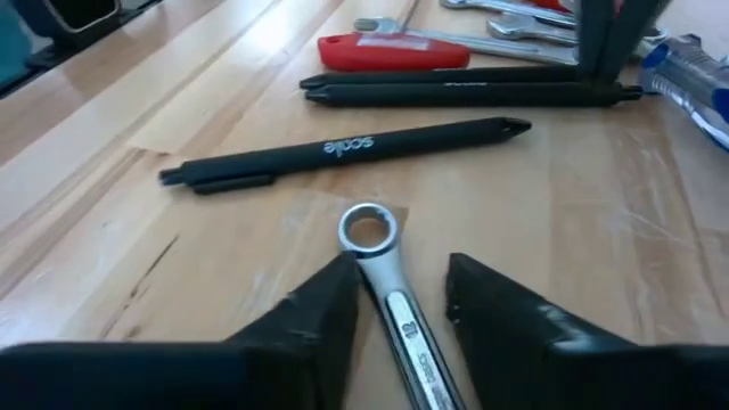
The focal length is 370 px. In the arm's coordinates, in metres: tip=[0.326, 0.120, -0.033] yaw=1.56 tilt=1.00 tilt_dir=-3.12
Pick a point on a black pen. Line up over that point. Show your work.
Black pen: at (341, 150)
Going straight down, the gripper lands at: (405, 268)
Gap right in the image ≈ -0.020 m
Gap up in the image ≈ 0.044 m
Image right, in the arm's axes = (cos(yaw), sin(yaw)) = (cos(1.56), sin(1.56)) = (0.011, 1.000)
Image up, in the arm's axes = (-sin(yaw), cos(yaw)) = (-1.000, 0.011)
Move = gap right * image right + gap up * image up = -0.020 * (0.011, 1.000) + 0.044 * (-1.000, 0.011) = (-0.044, -0.020) m
Target = tip + move = (0.326, 0.120) + (-0.044, -0.020) = (0.282, 0.100) m
Length of the move = sqrt((-0.044)^2 + (-0.020)^2) = 0.048 m
Lined up before the move (within 0.02 m)? 0.048 >= 0.02, so no
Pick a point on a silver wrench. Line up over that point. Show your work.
Silver wrench: at (392, 298)
Going straight down, the gripper lands at: (405, 268)
Gap right in the image ≈ -0.005 m
Gap up in the image ≈ -0.013 m
Image right, in the arm's axes = (cos(yaw), sin(yaw)) = (cos(1.56), sin(1.56)) = (0.011, 1.000)
Image up, in the arm's axes = (-sin(yaw), cos(yaw)) = (-1.000, 0.011)
Move = gap right * image right + gap up * image up = -0.005 * (0.011, 1.000) + (-0.013) * (-1.000, 0.011) = (0.013, -0.005) m
Target = tip + move = (0.326, 0.120) + (0.013, -0.005) = (0.339, 0.115) m
Length of the move = sqrt(0.013^2 + (-0.005)^2) = 0.014 m
Lined up before the move (within 0.02 m)? 0.014 < 0.02, so yes
